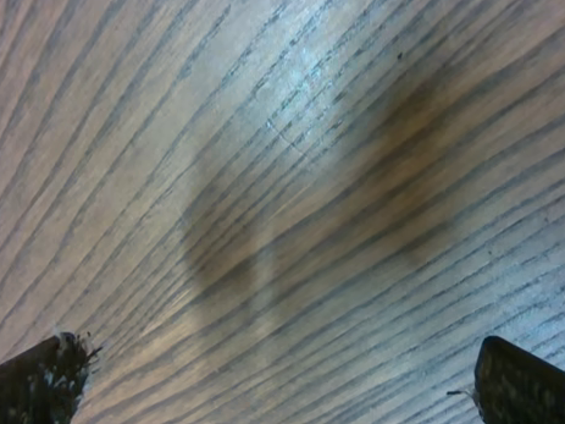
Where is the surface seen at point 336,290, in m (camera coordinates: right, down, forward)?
(0.018, 0.027, 0.136)

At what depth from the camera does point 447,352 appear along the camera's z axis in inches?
5.27

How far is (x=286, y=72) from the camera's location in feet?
0.388

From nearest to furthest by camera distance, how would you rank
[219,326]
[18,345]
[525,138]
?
[525,138], [219,326], [18,345]

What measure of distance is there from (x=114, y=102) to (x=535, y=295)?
0.491 ft

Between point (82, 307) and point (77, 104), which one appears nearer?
point (77, 104)

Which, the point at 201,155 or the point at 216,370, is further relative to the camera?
the point at 216,370

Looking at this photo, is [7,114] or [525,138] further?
[7,114]

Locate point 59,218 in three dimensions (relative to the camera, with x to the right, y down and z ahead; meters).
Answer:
(-0.086, 0.002, 0.152)

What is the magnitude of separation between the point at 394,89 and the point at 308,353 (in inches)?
3.78

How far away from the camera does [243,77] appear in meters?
0.122

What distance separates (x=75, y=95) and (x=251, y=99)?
0.208ft

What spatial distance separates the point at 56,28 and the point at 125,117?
0.036 meters

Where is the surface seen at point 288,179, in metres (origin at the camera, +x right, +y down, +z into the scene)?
(0.002, -0.011, 0.128)

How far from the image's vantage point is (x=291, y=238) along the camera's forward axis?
0.134 meters

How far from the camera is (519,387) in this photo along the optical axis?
7.8 centimetres

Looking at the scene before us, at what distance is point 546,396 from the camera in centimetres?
7.1

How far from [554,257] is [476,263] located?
22mm

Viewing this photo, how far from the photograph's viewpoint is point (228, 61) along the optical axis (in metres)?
0.121

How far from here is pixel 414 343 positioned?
0.445ft

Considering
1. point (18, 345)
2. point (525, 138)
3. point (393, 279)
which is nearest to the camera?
point (525, 138)

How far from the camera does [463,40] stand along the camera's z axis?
10.6cm

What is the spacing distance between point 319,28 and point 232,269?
0.084 metres
